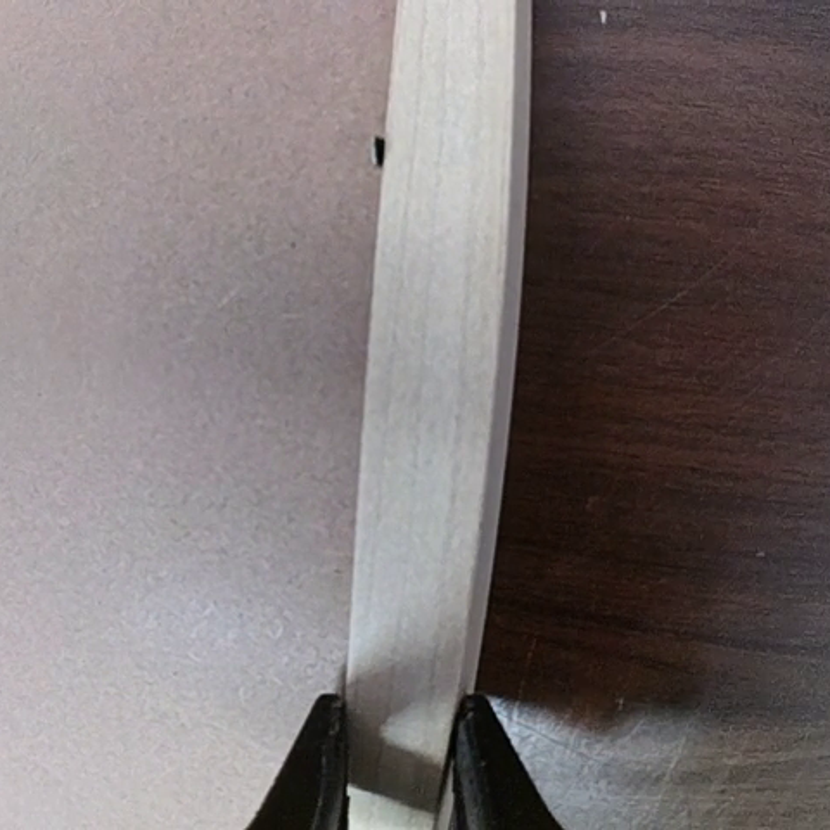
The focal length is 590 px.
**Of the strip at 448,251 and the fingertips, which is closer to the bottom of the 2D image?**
The fingertips are closer to the bottom edge than the strip at 448,251.

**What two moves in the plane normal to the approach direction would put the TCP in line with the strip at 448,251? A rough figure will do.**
Adjust 0 in to the right and 3 in up.

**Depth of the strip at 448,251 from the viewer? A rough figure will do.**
Estimated at 3 in.

